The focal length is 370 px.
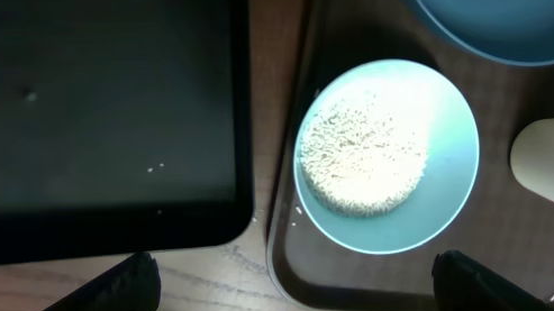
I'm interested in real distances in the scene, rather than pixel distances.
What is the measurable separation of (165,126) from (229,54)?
0.064m

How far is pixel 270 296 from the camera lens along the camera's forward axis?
280 millimetres

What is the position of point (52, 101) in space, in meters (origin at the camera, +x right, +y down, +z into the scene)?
(-0.142, -0.034, 0.235)

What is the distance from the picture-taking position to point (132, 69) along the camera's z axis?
0.237m

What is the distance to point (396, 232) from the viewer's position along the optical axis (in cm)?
24.6

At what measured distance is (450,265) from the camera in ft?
0.285

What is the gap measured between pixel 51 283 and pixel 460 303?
26.6 cm

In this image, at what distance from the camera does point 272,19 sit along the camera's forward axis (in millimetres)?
244

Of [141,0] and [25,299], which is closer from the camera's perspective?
[141,0]

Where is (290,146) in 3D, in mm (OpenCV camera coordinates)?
(10, -7, 258)

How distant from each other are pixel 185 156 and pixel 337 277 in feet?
0.480

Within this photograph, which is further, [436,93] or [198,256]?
[198,256]

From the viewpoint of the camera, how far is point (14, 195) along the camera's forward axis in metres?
0.242

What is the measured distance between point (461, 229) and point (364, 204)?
9.4 centimetres

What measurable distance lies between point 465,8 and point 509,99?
0.080 metres

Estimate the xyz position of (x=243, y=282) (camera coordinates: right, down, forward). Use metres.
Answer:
(-0.025, 0.094, 0.275)

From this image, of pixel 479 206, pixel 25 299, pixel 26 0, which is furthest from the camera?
pixel 479 206

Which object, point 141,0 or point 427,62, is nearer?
point 141,0

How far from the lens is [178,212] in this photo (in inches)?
10.06

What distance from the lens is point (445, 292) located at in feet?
0.293

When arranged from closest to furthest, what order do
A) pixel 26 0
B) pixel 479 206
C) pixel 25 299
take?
pixel 26 0 → pixel 25 299 → pixel 479 206

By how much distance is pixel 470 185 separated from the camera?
0.753ft

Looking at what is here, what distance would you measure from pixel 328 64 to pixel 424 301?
204 millimetres
